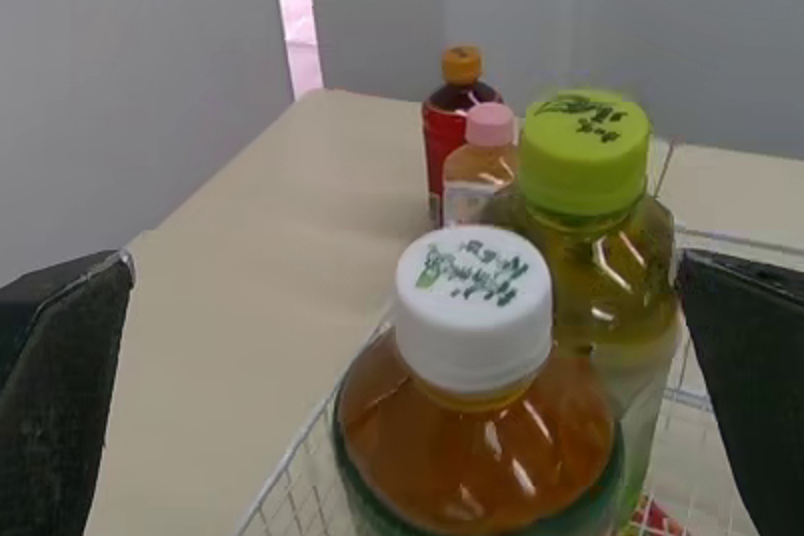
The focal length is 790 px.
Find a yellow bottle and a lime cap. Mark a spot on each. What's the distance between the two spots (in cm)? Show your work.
Yellow bottle: pixel (581, 203), depth ≈ 19.0 cm
Lime cap: pixel (585, 139), depth ≈ 18.7 cm
Gap in the image plane ≈ 1.5 cm
Depth gap = 19.0 - 18.7 = 0.3 cm
Straight-line distance = sqrt(gap in the image plane^2 + depth gap^2) = sqrt(1.5^2 + 0.3^2) = 1.5 cm
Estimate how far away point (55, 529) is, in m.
0.074
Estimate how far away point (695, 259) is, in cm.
10.0
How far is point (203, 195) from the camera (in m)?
0.762
